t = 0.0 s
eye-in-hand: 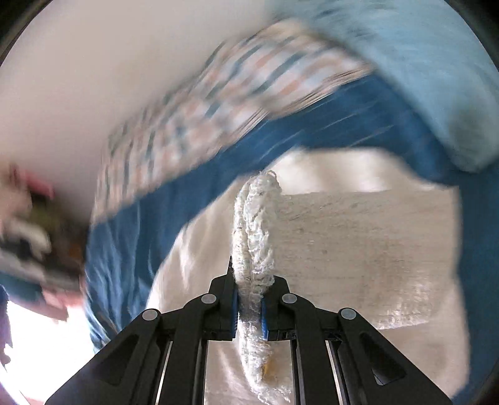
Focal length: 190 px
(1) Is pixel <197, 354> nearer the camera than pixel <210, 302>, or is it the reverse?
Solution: Pixel <197, 354>
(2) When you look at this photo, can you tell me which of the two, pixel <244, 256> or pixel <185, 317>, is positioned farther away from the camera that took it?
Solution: Pixel <244, 256>
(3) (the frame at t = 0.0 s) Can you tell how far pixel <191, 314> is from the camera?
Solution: 6.3 centimetres
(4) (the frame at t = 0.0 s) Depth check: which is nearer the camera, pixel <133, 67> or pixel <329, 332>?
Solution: Pixel <329, 332>
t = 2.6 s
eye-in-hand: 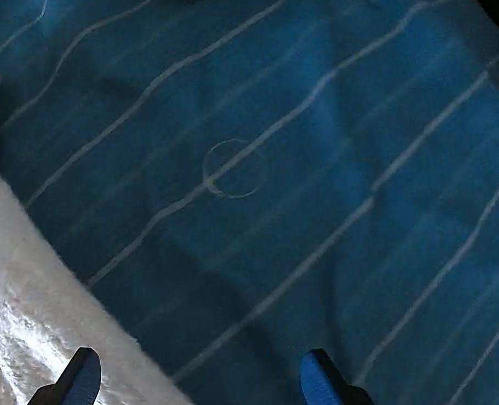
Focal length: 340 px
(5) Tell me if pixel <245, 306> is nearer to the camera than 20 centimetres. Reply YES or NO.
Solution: YES
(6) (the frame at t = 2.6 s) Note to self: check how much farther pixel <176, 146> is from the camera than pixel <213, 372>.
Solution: 2.6 centimetres
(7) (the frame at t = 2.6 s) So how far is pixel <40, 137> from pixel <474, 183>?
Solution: 21.1 centimetres
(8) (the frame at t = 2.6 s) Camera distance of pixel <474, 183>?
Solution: 14.1 centimetres
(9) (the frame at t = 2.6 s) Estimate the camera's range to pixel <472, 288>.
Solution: 12.8 centimetres
